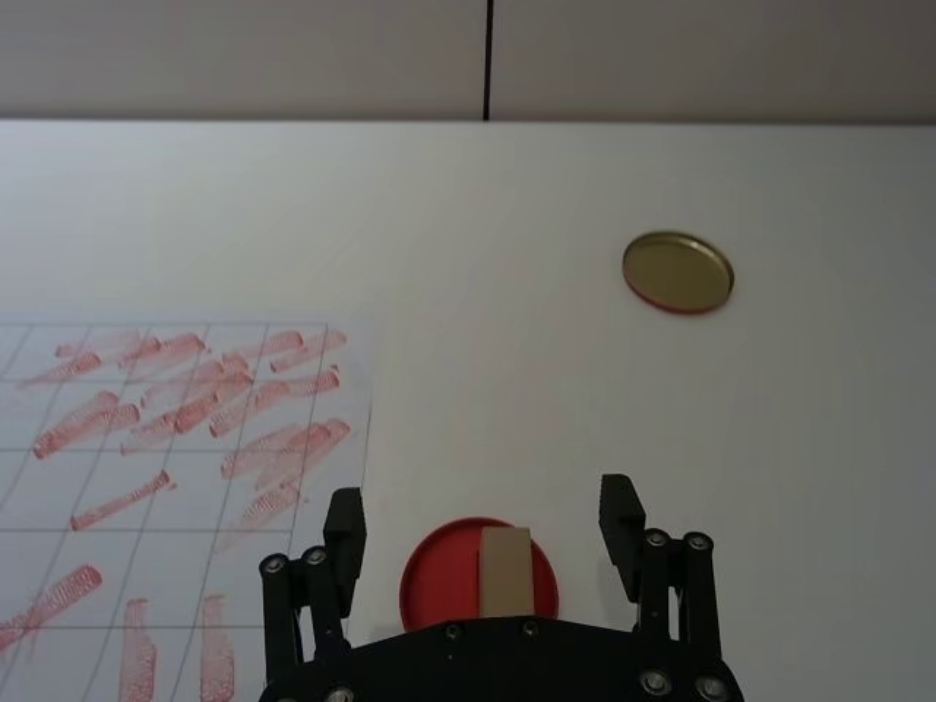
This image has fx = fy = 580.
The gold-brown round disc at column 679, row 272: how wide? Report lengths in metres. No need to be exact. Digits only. 0.07
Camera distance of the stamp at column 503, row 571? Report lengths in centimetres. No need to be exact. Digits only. 22
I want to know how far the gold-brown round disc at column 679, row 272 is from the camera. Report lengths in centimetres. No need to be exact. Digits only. 34
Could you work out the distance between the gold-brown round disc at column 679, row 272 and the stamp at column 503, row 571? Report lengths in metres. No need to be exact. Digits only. 0.21
